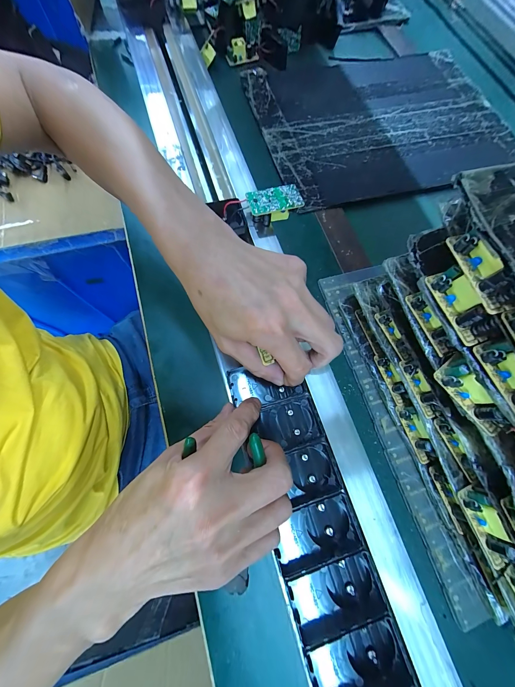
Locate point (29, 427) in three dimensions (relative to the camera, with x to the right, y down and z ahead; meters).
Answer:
(-0.274, 0.100, 0.293)

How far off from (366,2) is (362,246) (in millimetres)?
648

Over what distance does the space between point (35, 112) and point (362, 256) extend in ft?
1.286

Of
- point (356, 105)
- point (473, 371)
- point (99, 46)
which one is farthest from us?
point (99, 46)

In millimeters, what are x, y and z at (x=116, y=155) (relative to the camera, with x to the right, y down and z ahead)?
(-119, -158, 206)

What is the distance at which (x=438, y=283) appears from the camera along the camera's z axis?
198 mm

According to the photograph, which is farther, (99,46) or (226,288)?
(99,46)

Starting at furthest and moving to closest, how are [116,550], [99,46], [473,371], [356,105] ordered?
[99,46], [356,105], [473,371], [116,550]

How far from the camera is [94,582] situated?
5.78 inches

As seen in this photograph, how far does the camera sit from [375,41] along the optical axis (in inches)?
22.18

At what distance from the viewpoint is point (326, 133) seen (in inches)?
17.51

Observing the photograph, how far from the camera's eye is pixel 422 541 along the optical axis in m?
0.260

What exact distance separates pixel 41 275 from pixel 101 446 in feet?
1.030

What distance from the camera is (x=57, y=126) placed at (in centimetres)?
21.6

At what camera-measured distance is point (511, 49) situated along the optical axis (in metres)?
0.522

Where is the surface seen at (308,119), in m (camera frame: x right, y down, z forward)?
(0.094, -0.412, 0.449)

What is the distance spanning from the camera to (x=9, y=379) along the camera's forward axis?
10.76 inches

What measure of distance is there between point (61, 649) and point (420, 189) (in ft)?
2.176

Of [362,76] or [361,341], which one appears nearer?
[361,341]

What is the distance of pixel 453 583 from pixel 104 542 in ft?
1.070

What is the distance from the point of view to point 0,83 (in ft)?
0.642

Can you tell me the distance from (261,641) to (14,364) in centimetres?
38.3

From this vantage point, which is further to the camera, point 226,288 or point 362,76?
point 362,76
